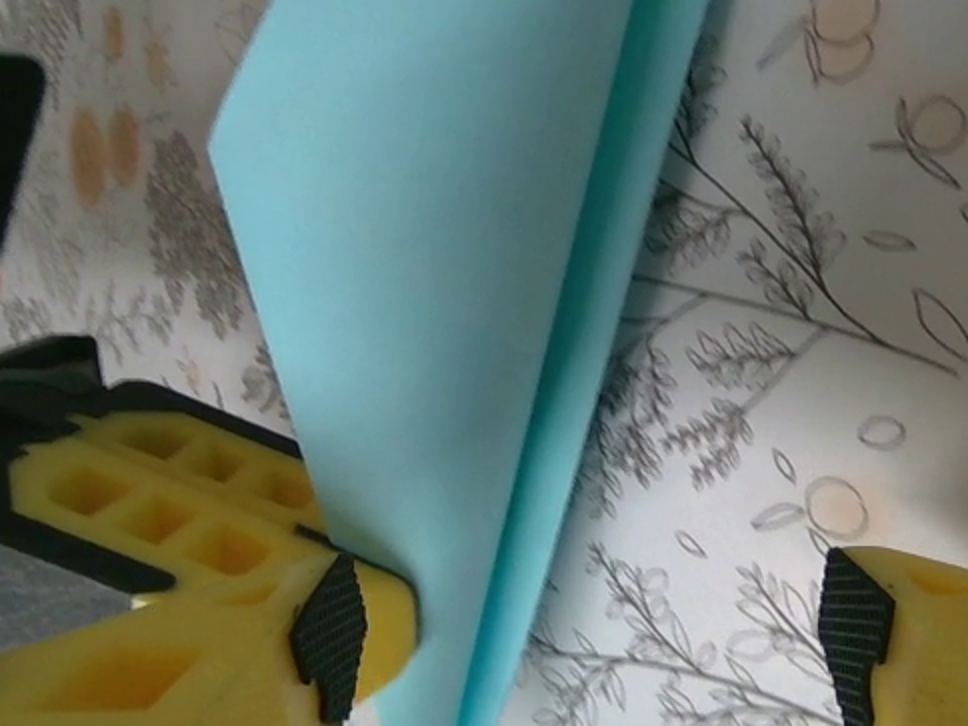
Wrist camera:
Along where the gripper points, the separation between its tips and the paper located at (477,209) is 3.5 cm.
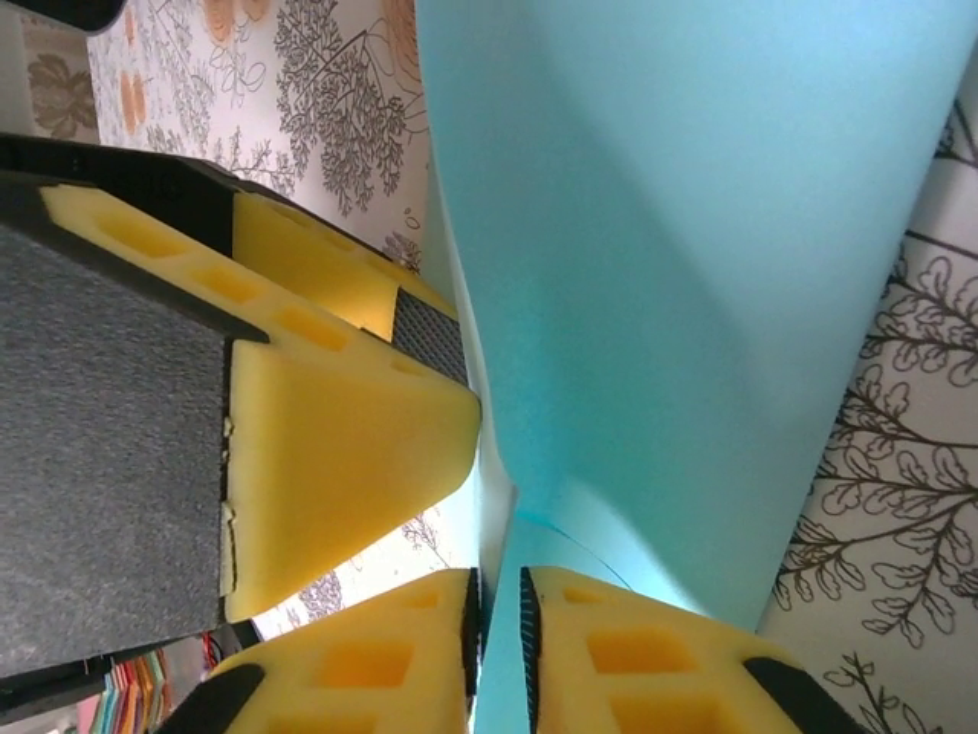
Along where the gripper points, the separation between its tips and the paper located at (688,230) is 1.6 cm.
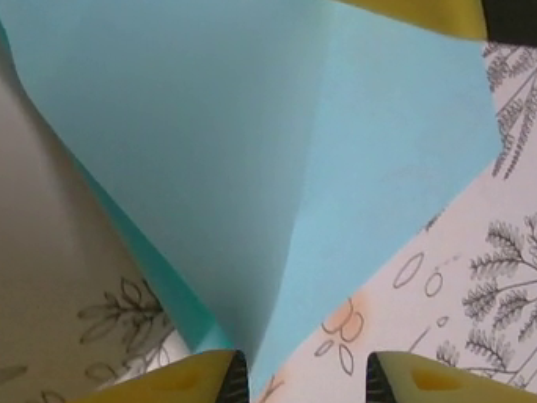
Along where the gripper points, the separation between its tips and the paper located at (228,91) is 3.0 cm.
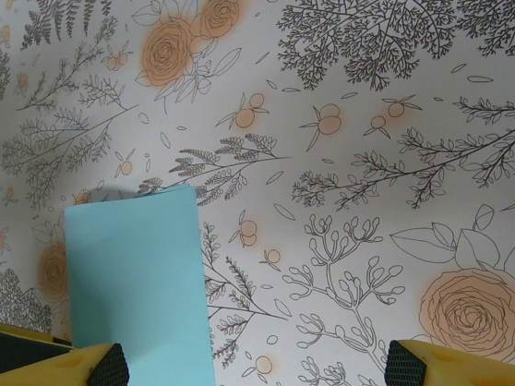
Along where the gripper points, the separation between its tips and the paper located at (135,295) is 11.2 cm.
